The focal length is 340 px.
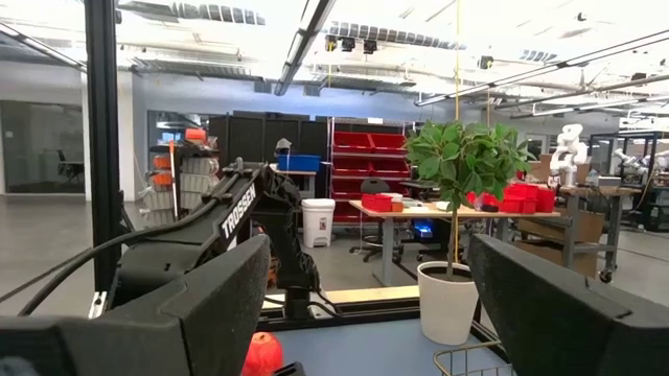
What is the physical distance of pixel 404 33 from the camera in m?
3.981

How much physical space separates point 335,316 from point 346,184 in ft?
12.247

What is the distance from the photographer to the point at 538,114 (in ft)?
17.503

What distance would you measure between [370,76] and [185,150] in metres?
3.296

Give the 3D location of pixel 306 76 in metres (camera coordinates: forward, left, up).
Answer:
(5.019, 0.431, 1.683)

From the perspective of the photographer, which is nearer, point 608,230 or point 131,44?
point 608,230

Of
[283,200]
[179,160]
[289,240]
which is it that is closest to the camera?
[283,200]

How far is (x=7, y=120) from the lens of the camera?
4733 mm

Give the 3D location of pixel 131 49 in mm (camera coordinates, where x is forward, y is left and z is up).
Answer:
(4423, 2704, 1855)

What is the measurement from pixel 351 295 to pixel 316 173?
137.11 inches

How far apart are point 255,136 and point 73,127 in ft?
9.214

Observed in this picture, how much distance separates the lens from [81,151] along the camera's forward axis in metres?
4.902

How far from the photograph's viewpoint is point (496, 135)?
636 millimetres

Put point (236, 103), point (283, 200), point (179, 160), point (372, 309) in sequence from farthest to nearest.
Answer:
point (236, 103) → point (179, 160) → point (372, 309) → point (283, 200)

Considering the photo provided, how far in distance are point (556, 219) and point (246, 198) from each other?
11.325 feet

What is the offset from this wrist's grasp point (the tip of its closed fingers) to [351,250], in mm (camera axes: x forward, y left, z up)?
(3772, -172, -674)

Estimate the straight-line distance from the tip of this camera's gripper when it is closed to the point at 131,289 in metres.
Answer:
0.228

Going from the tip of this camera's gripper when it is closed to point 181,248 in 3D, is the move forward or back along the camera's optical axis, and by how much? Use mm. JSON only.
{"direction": "forward", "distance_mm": 171}

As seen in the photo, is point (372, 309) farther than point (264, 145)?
No

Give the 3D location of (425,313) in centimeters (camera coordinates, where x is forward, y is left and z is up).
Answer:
(68.3, -18.3, -25.2)

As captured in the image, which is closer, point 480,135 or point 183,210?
point 480,135

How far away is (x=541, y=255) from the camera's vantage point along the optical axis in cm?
319.2

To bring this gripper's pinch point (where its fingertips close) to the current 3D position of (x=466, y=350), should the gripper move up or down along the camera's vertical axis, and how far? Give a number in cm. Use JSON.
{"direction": "down", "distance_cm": 26.4}

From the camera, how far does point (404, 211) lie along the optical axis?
2597 millimetres

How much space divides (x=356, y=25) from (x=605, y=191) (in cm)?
304.4

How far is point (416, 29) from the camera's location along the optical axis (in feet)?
13.003

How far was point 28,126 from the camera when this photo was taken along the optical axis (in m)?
4.789
